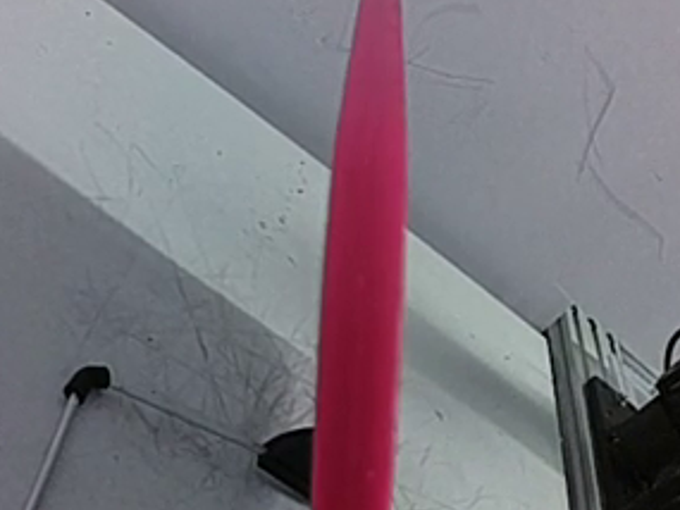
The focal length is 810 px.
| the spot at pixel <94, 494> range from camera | 32 centimeters |
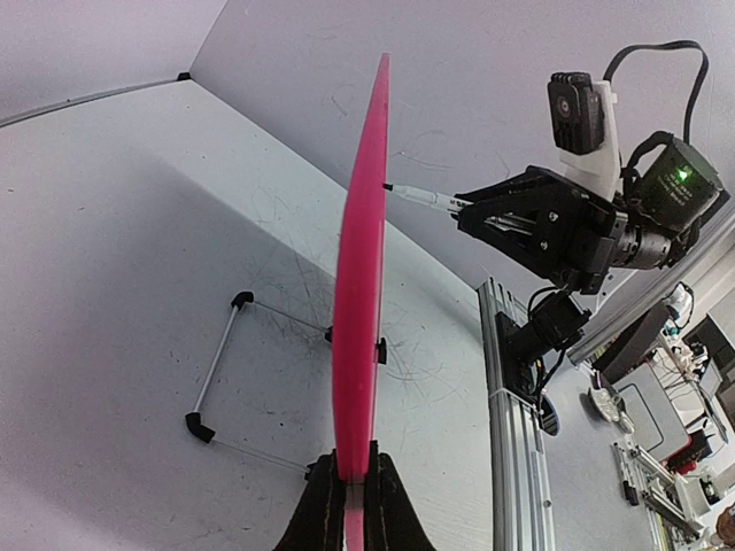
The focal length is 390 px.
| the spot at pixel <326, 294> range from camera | 46 centimeters |
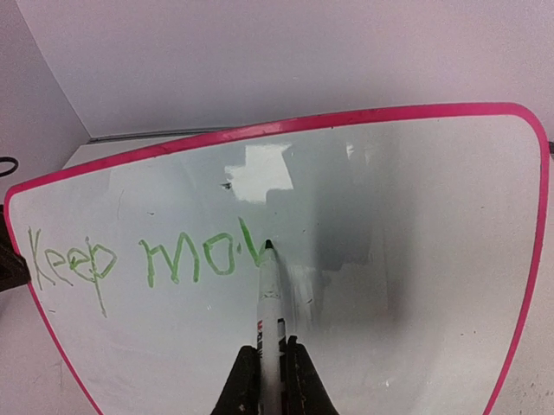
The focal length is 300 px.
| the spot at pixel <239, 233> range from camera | 14 centimeters |
